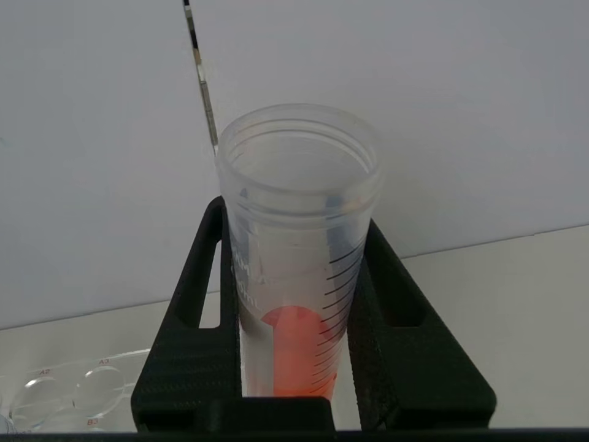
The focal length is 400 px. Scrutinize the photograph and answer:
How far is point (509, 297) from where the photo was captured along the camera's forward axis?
37.9 cm

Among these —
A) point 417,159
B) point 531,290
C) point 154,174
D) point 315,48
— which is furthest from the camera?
point 531,290

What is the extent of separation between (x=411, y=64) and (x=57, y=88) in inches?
9.21

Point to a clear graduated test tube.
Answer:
[297, 257]

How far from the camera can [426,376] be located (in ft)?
0.227

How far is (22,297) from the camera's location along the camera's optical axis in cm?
34.4

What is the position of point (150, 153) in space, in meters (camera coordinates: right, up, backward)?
(-0.104, 0.048, -0.275)

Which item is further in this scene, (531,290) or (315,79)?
(531,290)

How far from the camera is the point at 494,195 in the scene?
37.8 centimetres

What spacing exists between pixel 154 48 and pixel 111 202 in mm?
124

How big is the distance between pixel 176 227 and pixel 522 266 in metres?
0.332

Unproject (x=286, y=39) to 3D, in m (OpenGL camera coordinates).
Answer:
(-0.005, 0.114, -0.248)

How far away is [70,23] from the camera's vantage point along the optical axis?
214mm

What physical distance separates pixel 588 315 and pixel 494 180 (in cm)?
13.7

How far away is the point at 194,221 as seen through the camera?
1.051ft

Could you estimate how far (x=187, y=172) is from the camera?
11.43 inches

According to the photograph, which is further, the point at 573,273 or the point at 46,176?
the point at 573,273

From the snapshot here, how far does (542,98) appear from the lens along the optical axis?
317mm
